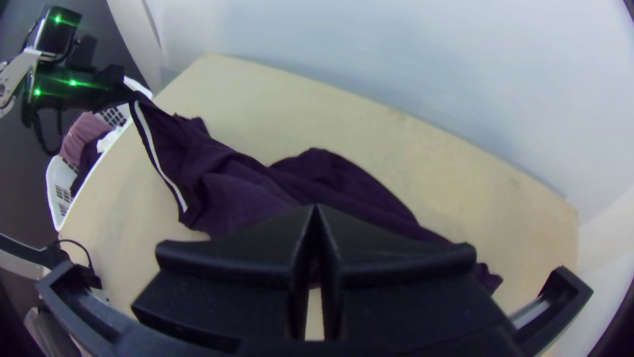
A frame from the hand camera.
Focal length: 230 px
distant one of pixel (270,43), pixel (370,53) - pixel (270,43)
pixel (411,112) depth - 48 cm
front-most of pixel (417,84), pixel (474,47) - pixel (474,47)
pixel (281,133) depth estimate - 42 cm
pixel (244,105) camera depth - 47 cm
